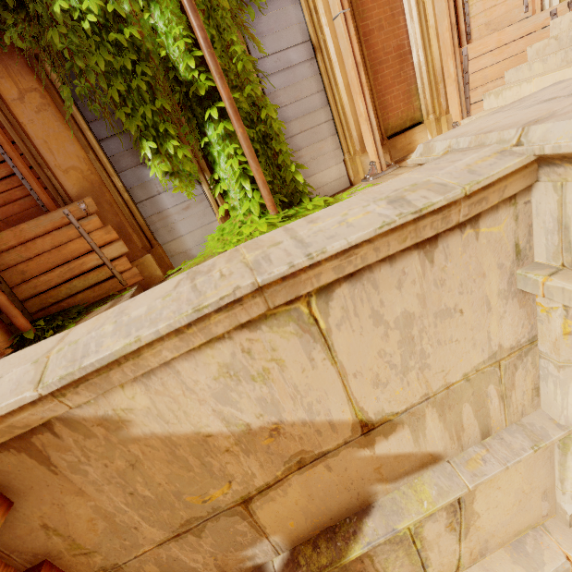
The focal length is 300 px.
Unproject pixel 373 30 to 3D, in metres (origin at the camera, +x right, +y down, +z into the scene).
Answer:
(1.76, -5.12, 5.89)

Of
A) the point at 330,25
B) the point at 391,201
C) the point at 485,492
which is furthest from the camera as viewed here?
the point at 330,25

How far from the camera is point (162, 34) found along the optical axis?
4224 millimetres

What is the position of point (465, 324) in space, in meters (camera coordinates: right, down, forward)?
(0.55, 0.12, 0.91)

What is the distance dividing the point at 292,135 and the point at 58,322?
525 centimetres

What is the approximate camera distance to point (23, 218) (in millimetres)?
4725

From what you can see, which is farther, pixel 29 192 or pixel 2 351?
pixel 29 192

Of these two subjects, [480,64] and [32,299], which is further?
[480,64]

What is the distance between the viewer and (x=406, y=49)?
20.3 feet

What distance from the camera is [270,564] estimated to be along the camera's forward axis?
1.04 metres

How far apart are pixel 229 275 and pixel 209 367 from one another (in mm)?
244

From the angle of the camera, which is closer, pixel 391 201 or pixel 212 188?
pixel 391 201

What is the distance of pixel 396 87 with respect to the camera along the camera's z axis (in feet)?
20.9

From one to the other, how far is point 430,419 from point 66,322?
5330mm

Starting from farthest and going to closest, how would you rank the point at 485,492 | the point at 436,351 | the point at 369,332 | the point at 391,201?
the point at 485,492 > the point at 436,351 > the point at 369,332 > the point at 391,201

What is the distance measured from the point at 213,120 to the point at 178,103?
72 cm

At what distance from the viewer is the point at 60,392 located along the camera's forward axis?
0.65 metres

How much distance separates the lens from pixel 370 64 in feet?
19.9

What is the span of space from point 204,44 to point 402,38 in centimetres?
445

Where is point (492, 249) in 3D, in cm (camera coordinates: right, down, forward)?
(58, -10, 84)

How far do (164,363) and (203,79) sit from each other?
503cm

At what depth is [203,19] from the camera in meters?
4.40

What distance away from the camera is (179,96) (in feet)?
15.1
